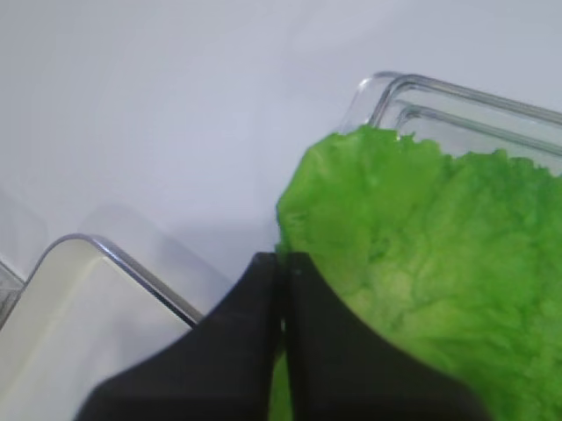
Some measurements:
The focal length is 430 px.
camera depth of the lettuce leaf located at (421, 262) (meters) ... 0.162
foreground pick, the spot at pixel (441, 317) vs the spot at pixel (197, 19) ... spot at pixel (441, 317)
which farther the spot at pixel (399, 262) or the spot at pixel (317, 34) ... spot at pixel (317, 34)
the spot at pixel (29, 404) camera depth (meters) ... 0.266
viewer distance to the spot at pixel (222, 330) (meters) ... 0.076
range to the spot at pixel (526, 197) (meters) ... 0.164
